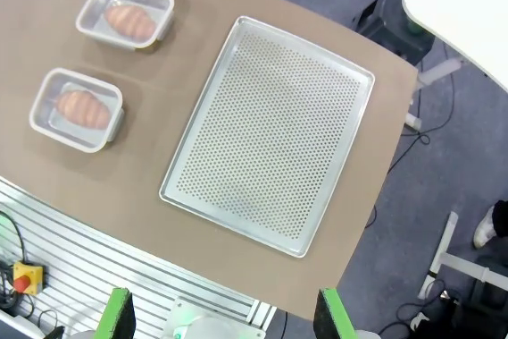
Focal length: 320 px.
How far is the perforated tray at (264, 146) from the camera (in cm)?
62.4
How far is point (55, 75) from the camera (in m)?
0.561
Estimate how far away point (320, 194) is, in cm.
60.7
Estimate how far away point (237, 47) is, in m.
0.595
